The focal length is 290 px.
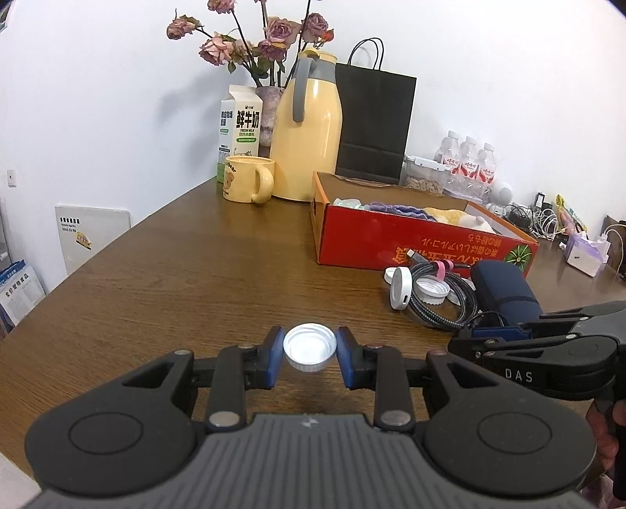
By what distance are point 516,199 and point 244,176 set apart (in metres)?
0.857

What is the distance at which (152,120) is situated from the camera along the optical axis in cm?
72.2

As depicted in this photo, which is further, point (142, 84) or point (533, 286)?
point (142, 84)

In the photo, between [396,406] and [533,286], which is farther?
[533,286]

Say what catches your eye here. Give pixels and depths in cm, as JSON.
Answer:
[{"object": "pink strap", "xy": [441, 271], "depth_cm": 29.3}, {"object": "red box", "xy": [391, 245], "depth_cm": 32.2}, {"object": "white round puck-shaped charger", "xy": [401, 289], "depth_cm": 25.0}, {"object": "dark navy fabric pouch", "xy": [505, 290], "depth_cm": 24.3}, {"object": "white round plastic bottle cap", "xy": [310, 347], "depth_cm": 13.8}, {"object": "brown wood-grain bench", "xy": [176, 282], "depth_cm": 26.3}]

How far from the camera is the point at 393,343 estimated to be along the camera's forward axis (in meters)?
0.226

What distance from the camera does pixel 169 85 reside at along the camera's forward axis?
2.220ft

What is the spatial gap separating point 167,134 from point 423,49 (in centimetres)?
78.6

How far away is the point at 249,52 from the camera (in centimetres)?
54.4

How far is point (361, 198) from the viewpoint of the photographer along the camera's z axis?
0.524 meters

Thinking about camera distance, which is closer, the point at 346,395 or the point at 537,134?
the point at 346,395

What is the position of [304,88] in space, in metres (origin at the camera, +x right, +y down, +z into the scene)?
(-0.012, -0.300, 0.444)

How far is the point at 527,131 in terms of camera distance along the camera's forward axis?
2.241 feet

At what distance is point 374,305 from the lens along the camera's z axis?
273 millimetres

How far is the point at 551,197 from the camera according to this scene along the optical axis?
2.520 feet

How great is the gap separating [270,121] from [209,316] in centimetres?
51.9

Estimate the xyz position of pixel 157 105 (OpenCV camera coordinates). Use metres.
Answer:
(-0.462, -0.472, 0.702)

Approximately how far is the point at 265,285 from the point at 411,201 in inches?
14.56
